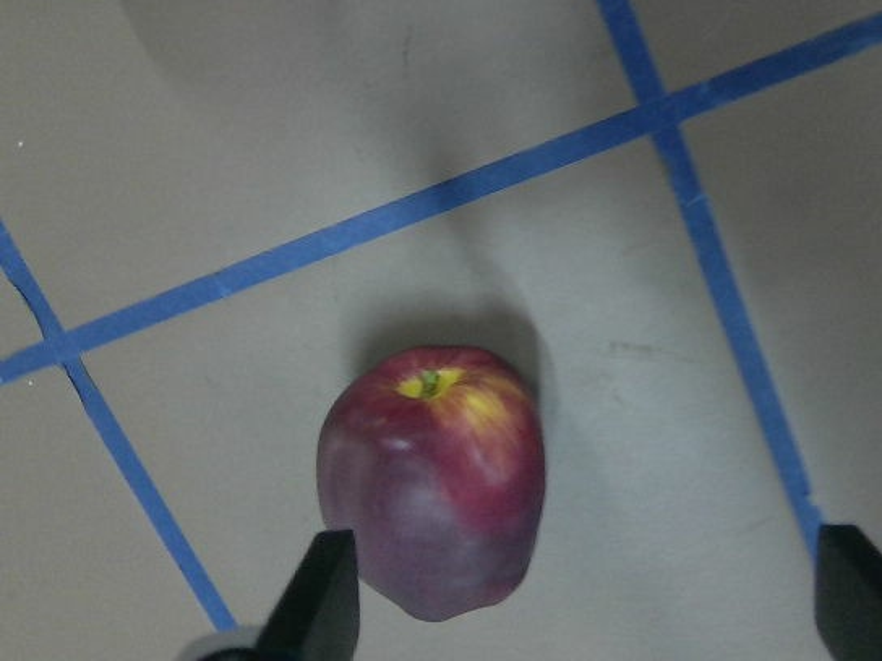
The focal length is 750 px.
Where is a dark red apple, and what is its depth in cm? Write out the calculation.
Location: (430, 449)
Edges: (431, 347), (431, 619)
Span in pixels = 619 - 347 = 272 px
True span ≈ 8.6 cm
Depth = focal length * true span / span in pixels = 750 * 8.6 / 272 = 23.7 cm
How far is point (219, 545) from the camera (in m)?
0.296
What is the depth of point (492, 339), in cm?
26.7
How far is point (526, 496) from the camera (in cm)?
23.4
